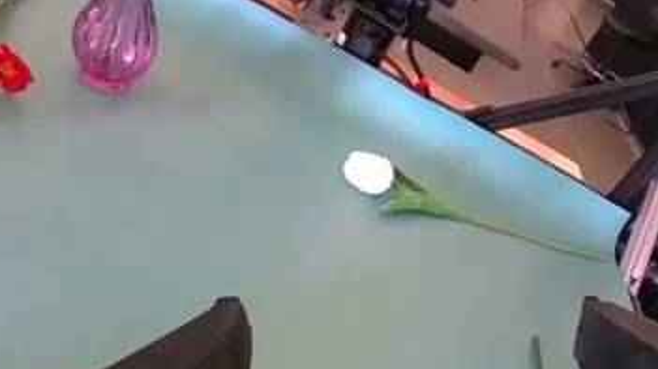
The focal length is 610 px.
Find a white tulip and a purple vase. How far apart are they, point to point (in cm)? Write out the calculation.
White tulip: pixel (366, 167), depth ~ 53.5 cm
Purple vase: pixel (117, 42), depth ~ 44.1 cm
Difference in the image plane ~ 20.1 cm
Depth difference = 53.5 - 44.1 = 9.4 cm
Distance = sqrt(difference in the image plane**2 + depth difference**2) = sqrt(20.1**2 + 9.4**2) = 22.2 cm
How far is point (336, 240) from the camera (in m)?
0.462
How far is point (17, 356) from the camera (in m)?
0.280
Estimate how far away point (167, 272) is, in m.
0.361
